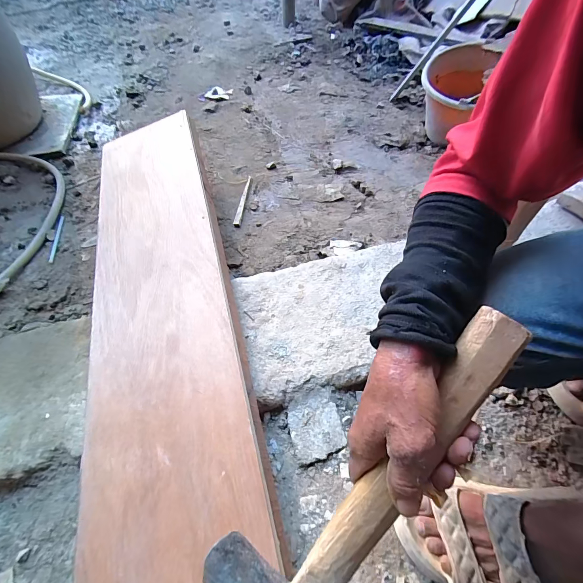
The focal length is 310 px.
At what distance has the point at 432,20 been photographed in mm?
1525

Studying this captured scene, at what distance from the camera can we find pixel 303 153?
38.80 inches

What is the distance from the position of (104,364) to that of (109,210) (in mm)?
380

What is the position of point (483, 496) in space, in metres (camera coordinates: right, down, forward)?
(0.236, 0.252, 0.383)

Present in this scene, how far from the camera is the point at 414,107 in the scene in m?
1.23

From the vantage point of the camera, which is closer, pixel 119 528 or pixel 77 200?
pixel 119 528

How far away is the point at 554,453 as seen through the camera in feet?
1.44

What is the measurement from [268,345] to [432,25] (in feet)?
6.08

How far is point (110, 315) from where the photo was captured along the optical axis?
1.798ft

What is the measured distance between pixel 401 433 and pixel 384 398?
26mm

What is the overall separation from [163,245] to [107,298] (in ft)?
0.46

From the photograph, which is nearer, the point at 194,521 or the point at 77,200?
the point at 194,521

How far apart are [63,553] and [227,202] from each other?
0.74 metres

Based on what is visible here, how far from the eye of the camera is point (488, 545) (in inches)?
13.85

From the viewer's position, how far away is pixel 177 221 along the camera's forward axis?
0.63m

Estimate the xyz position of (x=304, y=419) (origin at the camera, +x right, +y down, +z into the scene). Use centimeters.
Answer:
(1.9, 19.3, 46.9)

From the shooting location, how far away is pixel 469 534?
359 mm

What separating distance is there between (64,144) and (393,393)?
131.6cm

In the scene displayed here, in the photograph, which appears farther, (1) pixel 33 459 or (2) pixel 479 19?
(2) pixel 479 19

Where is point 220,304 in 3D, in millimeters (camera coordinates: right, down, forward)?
(-113, 21, 496)

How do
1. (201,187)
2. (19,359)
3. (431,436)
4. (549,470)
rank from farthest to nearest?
(201,187), (19,359), (549,470), (431,436)

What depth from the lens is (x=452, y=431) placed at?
0.796 ft

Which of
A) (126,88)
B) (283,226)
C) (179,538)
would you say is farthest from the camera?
(126,88)
